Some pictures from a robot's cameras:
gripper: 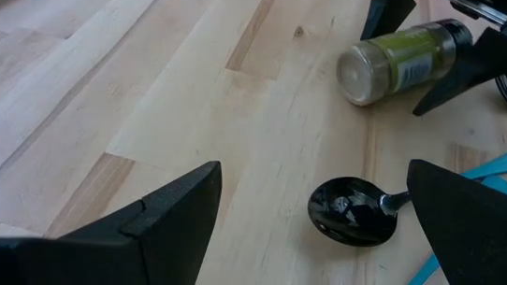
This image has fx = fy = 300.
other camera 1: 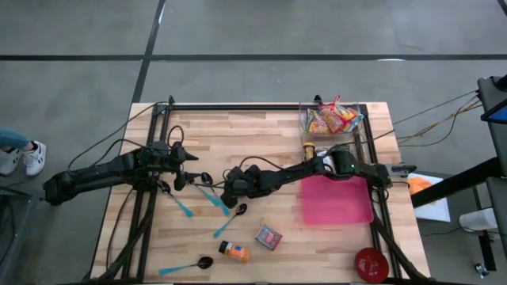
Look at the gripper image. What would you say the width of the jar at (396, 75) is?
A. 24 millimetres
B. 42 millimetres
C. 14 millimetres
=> B
